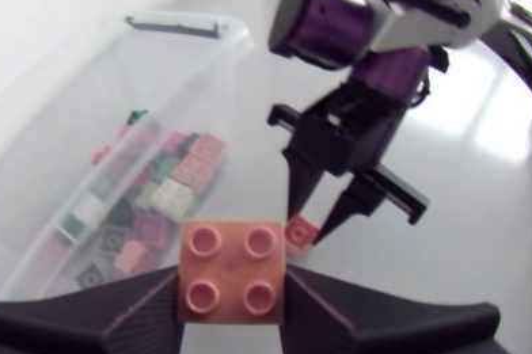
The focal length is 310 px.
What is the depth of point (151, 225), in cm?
25.2
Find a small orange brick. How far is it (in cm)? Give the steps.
Position in the image: (232, 250)
Opposite edges: (177, 271), (283, 273)
Size in the image = sqrt((283 - 177)^2 + (273 - 271)^2) = 106 px
True size ≈ 3.2 cm
Depth = focal length * true size / size in the image = 310 * 3.2 / 106 = 9.4 cm
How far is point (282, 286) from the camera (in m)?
0.088
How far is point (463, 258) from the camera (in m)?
0.269
